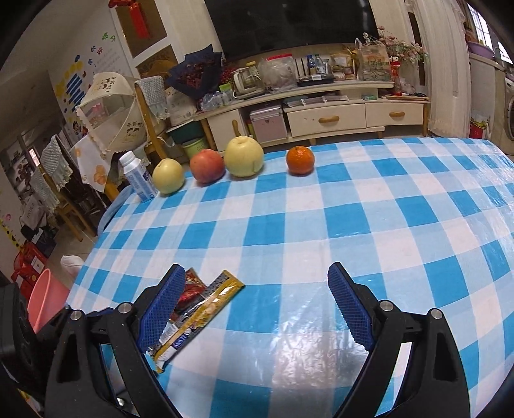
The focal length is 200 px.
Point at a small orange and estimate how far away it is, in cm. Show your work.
Position in the image: (300, 157)
Opposite edges: (300, 145), (300, 174)
Apparent span = 174 - 145 = 29 px
Actual span ≈ 5.1 cm
Distance = focal length · actual span / apparent span = 200 · 5.1 / 29 = 35.2 cm
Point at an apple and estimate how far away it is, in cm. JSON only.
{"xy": [208, 166], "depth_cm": 38.6}
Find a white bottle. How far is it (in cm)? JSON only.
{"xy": [138, 176], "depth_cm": 41.2}
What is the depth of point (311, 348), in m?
0.145
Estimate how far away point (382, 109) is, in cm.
103.5
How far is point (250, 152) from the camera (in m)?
0.352
